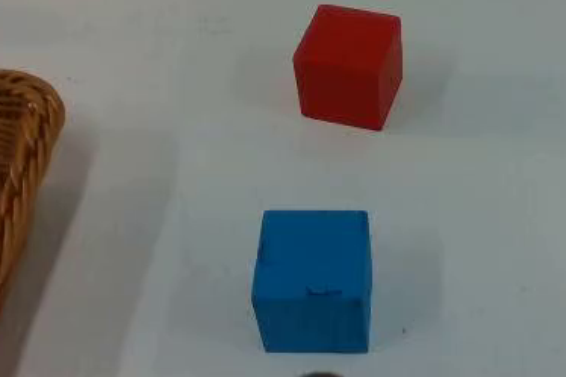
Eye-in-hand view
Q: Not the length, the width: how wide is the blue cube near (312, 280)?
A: 5.2 centimeters
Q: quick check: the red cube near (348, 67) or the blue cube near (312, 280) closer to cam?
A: The blue cube
